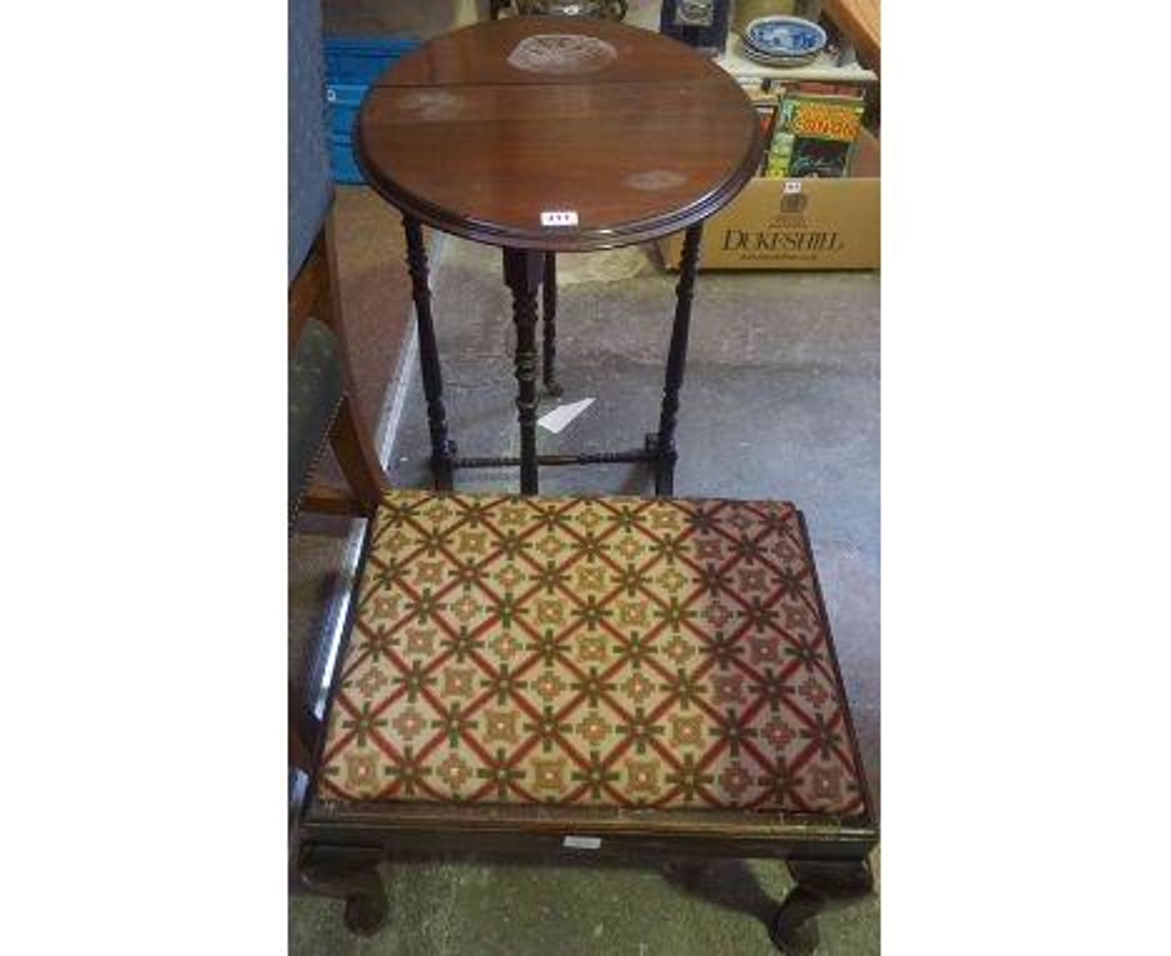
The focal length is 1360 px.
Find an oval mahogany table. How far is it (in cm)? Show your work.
Pixel: (556, 178)
Opposite edges: (521, 489), (571, 18)
Apparent size = √((571 - 521)² + (489 - 18)²) = 474 px
Real size ≈ 58.3 cm
Depth = focal length · real size / apparent size = 1360 · 58.3 / 474 = 167.3 cm
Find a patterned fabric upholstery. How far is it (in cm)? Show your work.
Pixel: (589, 656)
Opposite edges: (349, 646), (834, 671)
Apparent size = √((834 - 349)² + (671 - 646)²) = 486 px
Real size ≈ 53.8 cm
Depth = focal length · real size / apparent size = 1360 · 53.8 / 486 = 150.6 cm
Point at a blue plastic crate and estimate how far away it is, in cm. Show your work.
Pixel: (351, 91)
Opposite edges: (334, 178), (366, 38)
Apparent size = √((366 - 334)² + (178 - 38)²) = 144 px
Real size ≈ 28.5 cm
Depth = focal length · real size / apparent size = 1360 · 28.5 / 144 = 269.2 cm
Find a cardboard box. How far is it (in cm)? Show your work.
Pixel: (796, 221)
Opposite edges: (664, 256), (876, 201)
Apparent size = √((876 - 664)² + (256 - 201)²) = 219 px
Real size ≈ 42.4 cm
Depth = focal length · real size / apparent size = 1360 · 42.4 / 219 = 263.3 cm
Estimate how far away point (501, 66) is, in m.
1.791
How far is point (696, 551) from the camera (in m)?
1.583
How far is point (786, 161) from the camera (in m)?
2.664
